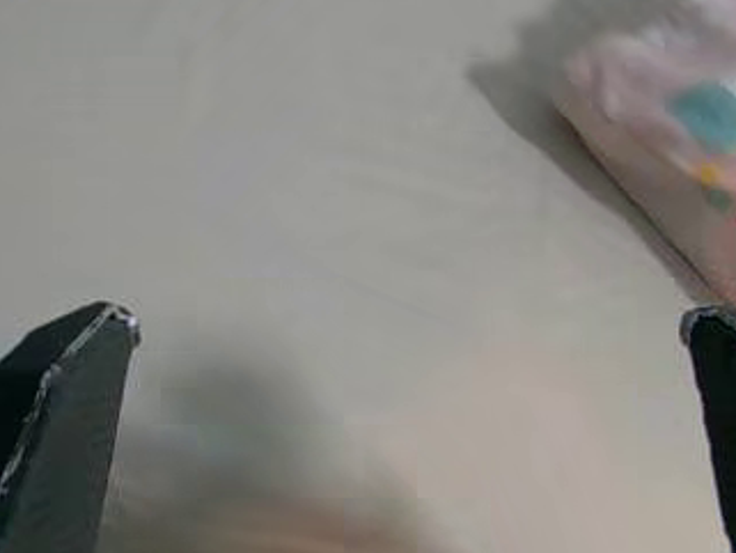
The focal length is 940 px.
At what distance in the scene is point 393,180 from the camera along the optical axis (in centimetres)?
57.6

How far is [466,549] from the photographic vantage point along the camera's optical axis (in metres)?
0.478

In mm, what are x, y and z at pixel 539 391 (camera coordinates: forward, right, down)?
(545, 99, 65)

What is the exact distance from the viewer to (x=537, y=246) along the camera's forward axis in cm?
59.8

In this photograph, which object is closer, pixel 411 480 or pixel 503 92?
pixel 411 480

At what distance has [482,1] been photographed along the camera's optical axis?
73.7 cm

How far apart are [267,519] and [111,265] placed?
0.480 ft

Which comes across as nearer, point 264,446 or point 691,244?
point 264,446

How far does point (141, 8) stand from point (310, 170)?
142 millimetres

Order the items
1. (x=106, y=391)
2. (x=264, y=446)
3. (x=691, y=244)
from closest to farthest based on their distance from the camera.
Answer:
(x=106, y=391)
(x=264, y=446)
(x=691, y=244)

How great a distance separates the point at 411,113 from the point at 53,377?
545 millimetres

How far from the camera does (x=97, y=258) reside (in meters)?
0.463

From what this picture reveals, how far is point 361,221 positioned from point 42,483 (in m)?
0.471

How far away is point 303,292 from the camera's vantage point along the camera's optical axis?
1.669 ft

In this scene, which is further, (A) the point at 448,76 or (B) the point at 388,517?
(A) the point at 448,76

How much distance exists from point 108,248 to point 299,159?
5.33 inches

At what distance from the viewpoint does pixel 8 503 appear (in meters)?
0.076

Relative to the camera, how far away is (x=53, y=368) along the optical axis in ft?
0.289

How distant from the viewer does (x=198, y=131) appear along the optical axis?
0.528 m

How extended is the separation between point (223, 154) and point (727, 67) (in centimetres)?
32.8

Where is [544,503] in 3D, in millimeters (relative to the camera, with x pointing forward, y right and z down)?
(512, 95, 122)

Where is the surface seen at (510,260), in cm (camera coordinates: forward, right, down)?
(58.3, 8.7, -1.1)

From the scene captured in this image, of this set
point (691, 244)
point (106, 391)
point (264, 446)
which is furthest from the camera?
point (691, 244)
